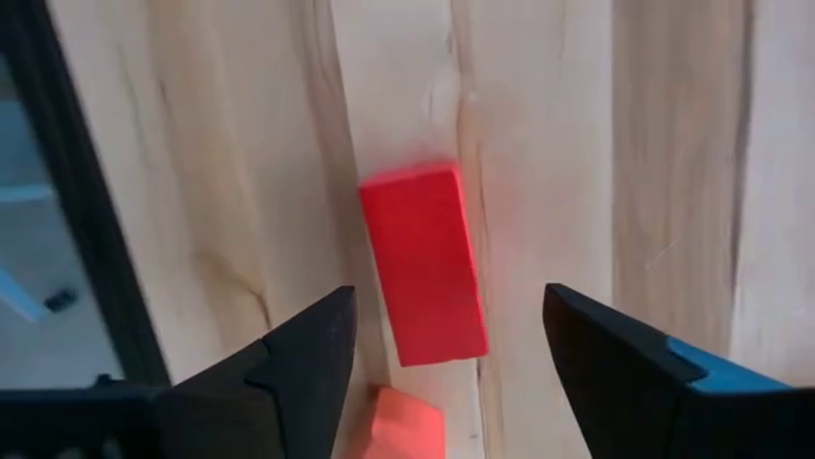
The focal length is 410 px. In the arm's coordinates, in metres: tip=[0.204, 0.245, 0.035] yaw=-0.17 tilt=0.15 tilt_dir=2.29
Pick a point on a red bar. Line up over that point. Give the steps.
Red bar: pixel (423, 260)
Spot straight below the gripper: (455, 275)
Offset right in the image ≈ -0.010 m
Offset up in the image ≈ 0.004 m
Image right, in the arm's axes = (cos(yaw), sin(yaw)) = (cos(-0.17), sin(-0.17)) = (0.986, -0.169)
Image up, in the arm's axes = (-sin(yaw), cos(yaw)) = (0.169, 0.986)
Move = offset right * image right + offset up * image up = -0.010 * (0.986, -0.169) + 0.004 * (0.169, 0.986) = (-0.009, 0.006) m
New position = tip + move = (0.204, 0.245) + (-0.009, 0.006) = (0.195, 0.251) m
Distance to move = sqrt((-0.009)^2 + 0.006^2) = 0.011 m
Already lined up (within 0.02 m)? 0.011 < 0.02, so yes
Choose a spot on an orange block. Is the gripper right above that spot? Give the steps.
Orange block: pixel (408, 427)
Spot straight below the gripper: (455, 275)
Offset right in the image ≈ -0.017 m
Offset up in the image ≈ -0.069 m
Image right, in the arm's axes = (cos(yaw), sin(yaw)) = (cos(-0.17), sin(-0.17)) = (0.986, -0.169)
Image up, in the arm's axes = (-sin(yaw), cos(yaw)) = (0.169, 0.986)
Move = offset right * image right + offset up * image up = -0.017 * (0.986, -0.169) + (-0.069) * (0.169, 0.986) = (-0.028, -0.065) m
New position = tip + move = (0.204, 0.245) + (-0.028, -0.065) = (0.176, 0.180) m
Distance to move = sqrt((-0.028)^2 + (-0.065)^2) = 0.071 m
Lined up (within 0.02 m)? 0.071 >= 0.02, so no
